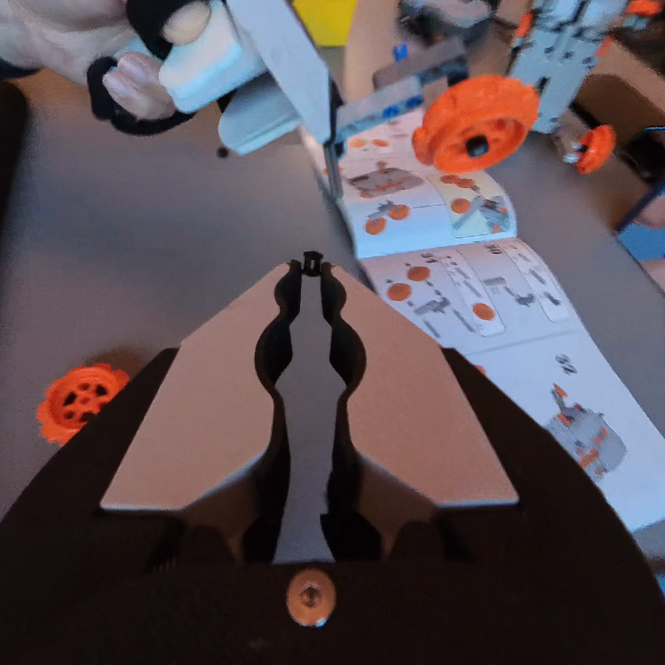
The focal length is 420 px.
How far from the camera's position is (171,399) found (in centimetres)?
8.3

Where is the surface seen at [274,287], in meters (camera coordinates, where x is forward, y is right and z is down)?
(0.117, -0.016, -0.013)

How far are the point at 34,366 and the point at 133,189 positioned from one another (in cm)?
13.8

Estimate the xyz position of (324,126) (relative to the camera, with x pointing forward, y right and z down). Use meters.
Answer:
(0.141, -0.003, -0.072)

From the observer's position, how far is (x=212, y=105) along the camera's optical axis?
0.346 metres

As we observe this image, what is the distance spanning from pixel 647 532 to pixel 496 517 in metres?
0.202

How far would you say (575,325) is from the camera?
10.60 inches

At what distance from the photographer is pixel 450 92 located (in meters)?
0.127

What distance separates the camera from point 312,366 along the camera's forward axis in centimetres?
23.1

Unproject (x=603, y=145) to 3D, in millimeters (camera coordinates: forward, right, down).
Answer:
(337, 217, -153)

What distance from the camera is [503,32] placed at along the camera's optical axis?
1.691ft

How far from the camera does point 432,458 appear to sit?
74mm

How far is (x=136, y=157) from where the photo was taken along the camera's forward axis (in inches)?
11.72

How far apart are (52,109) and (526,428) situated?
0.396m

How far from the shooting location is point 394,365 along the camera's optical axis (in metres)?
0.092

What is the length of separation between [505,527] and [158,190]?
0.294 metres
